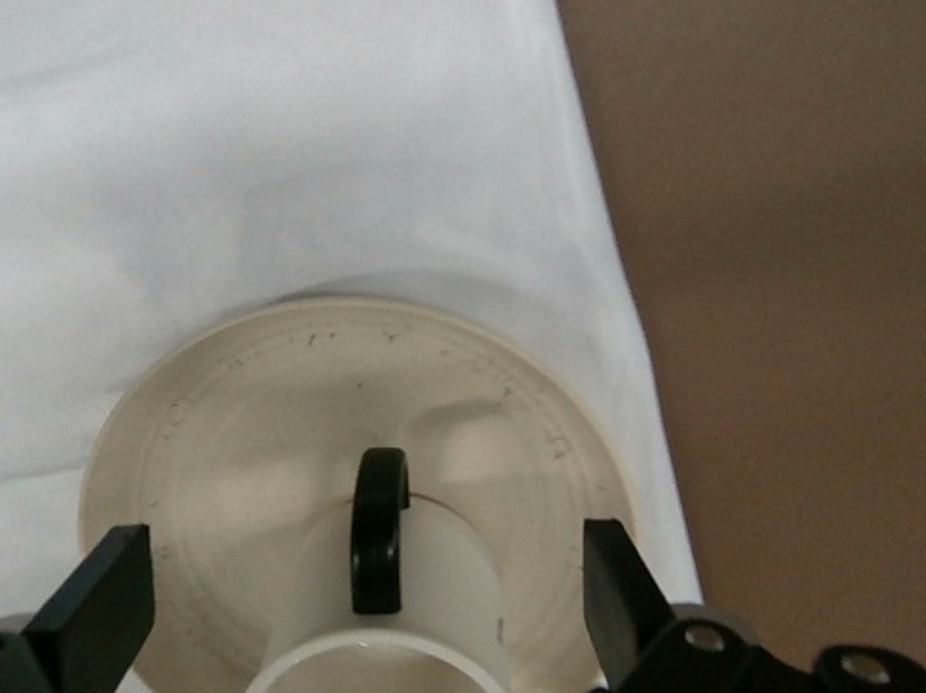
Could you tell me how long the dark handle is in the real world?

2.2 inches

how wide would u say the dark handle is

0.6 inches

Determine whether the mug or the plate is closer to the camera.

The mug

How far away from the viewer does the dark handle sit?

9.2 inches

